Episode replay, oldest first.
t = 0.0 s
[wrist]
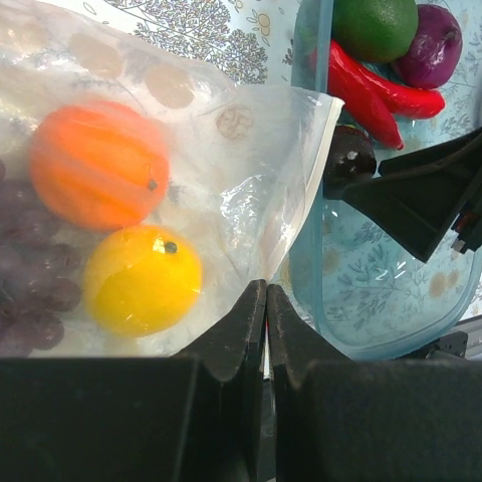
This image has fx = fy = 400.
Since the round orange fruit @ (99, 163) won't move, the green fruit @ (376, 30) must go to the left in the image to meet it.
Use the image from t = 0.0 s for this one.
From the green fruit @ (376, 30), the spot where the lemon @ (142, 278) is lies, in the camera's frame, 15.8 cm left, 19.6 cm down and 10.8 cm back.
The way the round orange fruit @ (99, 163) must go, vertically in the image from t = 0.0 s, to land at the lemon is down.
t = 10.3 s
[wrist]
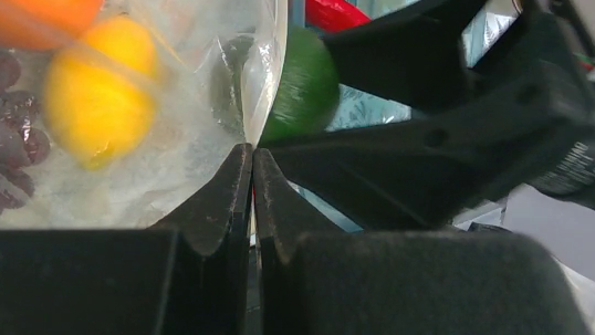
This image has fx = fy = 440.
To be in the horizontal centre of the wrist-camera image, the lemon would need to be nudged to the right.
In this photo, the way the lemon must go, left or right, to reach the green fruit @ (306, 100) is right.
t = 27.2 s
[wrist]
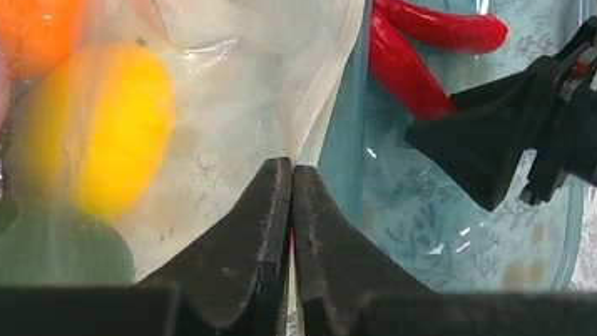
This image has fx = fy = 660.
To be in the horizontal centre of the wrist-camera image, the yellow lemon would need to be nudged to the right.
